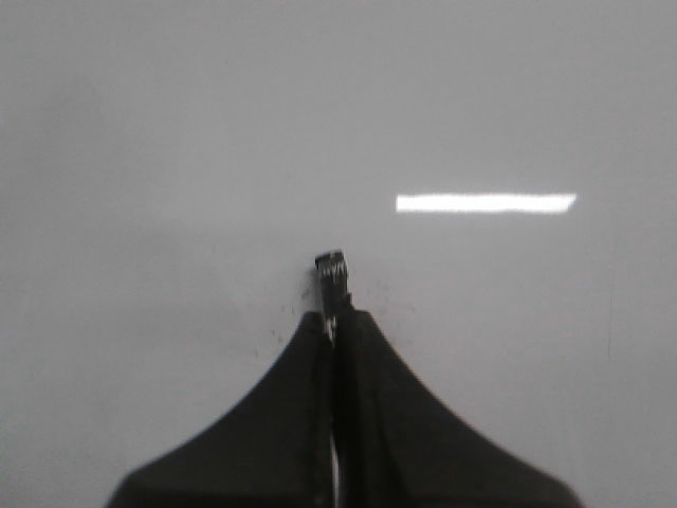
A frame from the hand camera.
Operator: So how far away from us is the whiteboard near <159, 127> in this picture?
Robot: I'd estimate 38.4 cm.
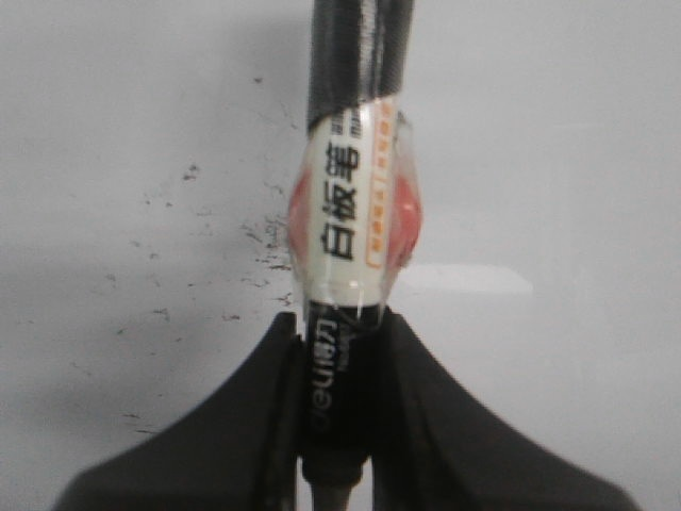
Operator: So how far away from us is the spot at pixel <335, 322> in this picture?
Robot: I'd estimate 9.6 cm.
